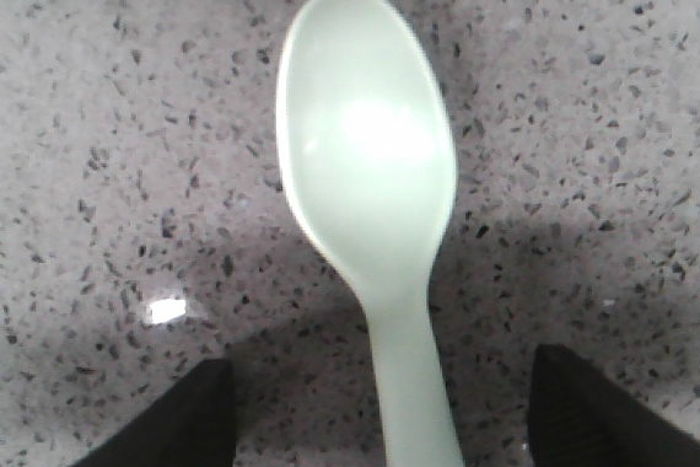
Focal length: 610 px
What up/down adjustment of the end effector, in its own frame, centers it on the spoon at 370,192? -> 3.8cm up
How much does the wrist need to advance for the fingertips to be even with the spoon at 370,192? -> 1.2cm
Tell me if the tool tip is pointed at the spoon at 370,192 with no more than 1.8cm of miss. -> No
